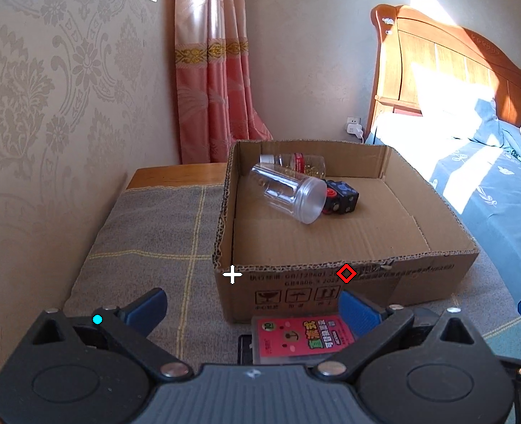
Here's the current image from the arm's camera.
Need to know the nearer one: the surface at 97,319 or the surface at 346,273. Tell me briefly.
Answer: Closer: the surface at 97,319
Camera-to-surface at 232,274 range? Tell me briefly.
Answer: Around 18.3 cm.
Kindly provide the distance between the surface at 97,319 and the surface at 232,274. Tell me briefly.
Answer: It's about 11.5 cm.
